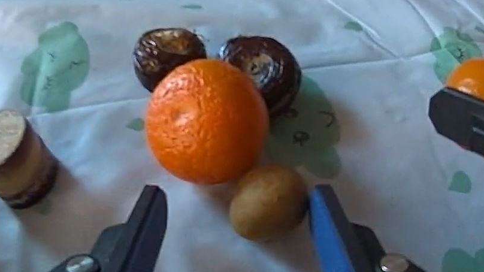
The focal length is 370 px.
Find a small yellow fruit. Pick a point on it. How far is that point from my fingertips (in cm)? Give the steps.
Where the fingertips would meet: pixel (235, 198), depth ≈ 13.1 cm
Small yellow fruit: pixel (268, 205), depth ≈ 11.6 cm
Ahead = object depth - fingertip depth = 11.6 - 13.1 = -1.5 cm
Right of the fingertips ≈ 1.1 cm
Down from the fingertips ≈ -0.1 cm
Distance = sqrt(ahead^2 + right^2 + down^2) = sqrt((-1.5)^2 + 1.1^2 + (-0.1)^2) = 1.9 cm
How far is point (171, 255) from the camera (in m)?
0.122
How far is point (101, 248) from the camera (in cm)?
8.3
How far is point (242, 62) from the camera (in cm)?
16.0
